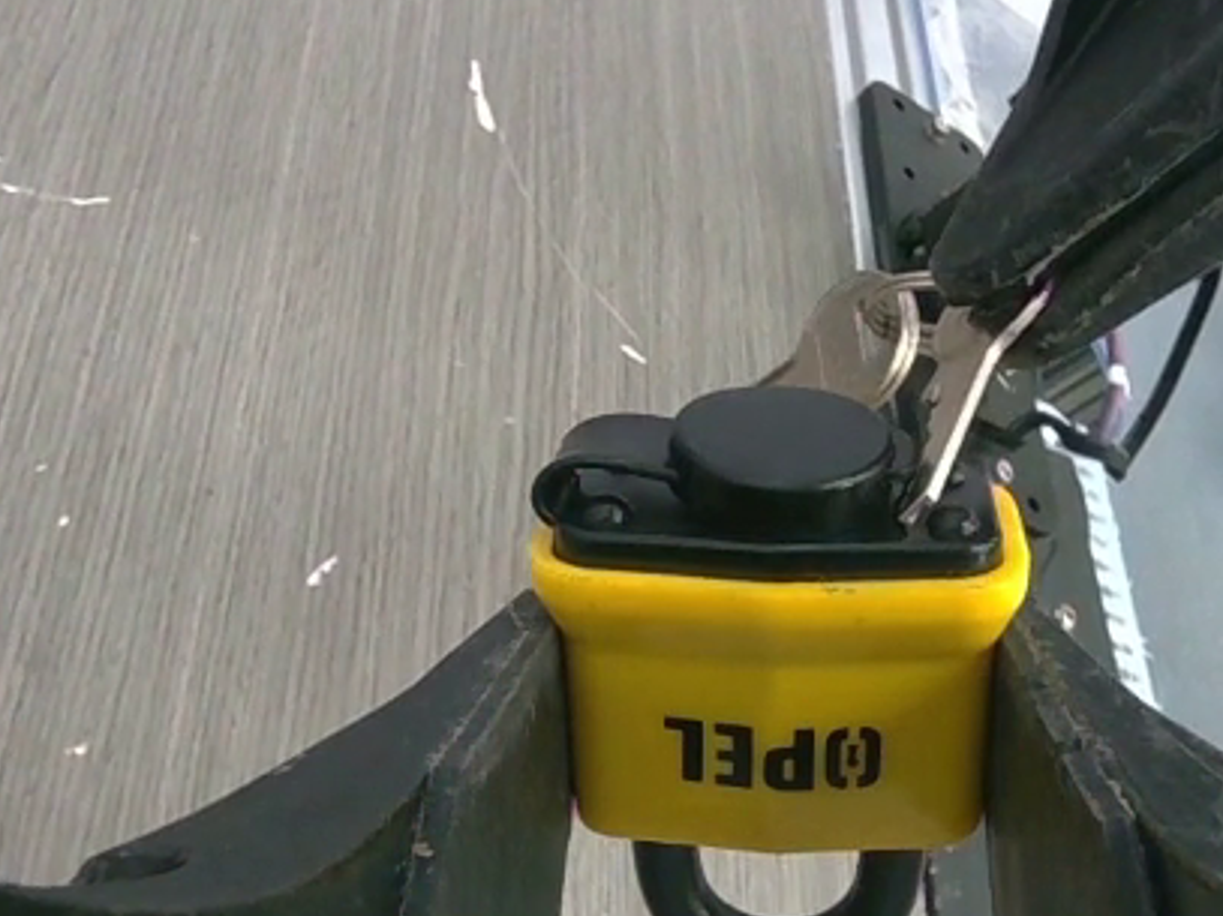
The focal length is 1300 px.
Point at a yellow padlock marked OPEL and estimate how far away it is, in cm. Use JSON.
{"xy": [782, 623], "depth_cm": 12.3}
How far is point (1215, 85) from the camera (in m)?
0.124
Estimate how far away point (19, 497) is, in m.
0.243
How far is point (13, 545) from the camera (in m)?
0.239
